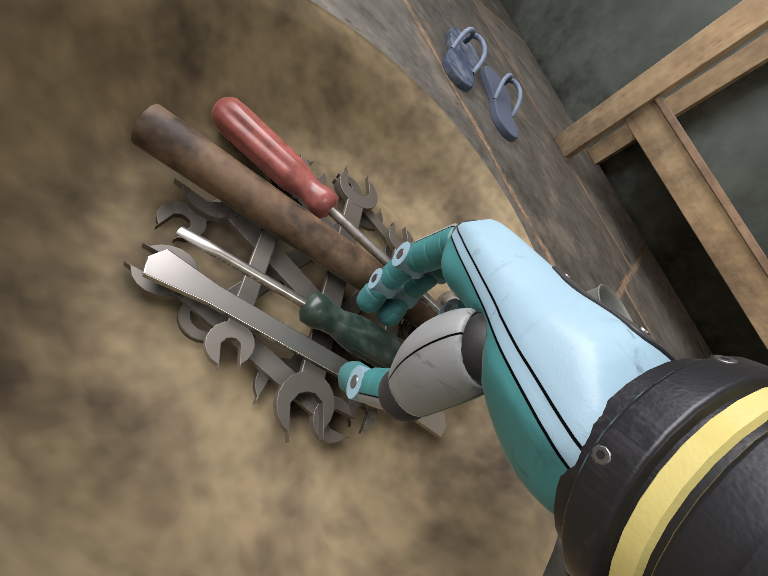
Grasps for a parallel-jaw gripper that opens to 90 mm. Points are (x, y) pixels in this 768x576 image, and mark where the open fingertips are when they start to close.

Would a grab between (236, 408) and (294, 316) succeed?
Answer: Yes

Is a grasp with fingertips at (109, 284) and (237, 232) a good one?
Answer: No

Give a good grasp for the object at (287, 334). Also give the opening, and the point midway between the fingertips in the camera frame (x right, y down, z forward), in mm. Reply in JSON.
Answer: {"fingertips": [[218, 399], [273, 309]], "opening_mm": 58, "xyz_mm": [-75, 34, 180]}

